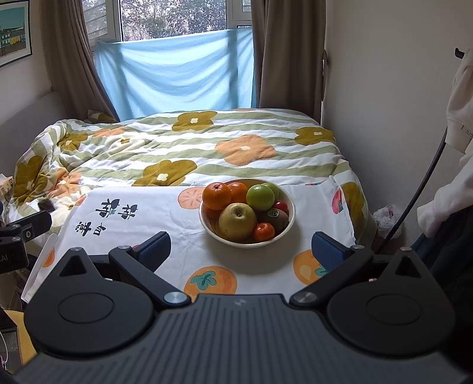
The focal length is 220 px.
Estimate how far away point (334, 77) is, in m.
1.241
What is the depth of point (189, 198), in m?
0.535
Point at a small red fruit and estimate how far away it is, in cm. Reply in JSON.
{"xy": [263, 232], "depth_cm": 39.4}
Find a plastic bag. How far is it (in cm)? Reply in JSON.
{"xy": [386, 216], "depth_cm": 78.9}
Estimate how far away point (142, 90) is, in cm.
159.3
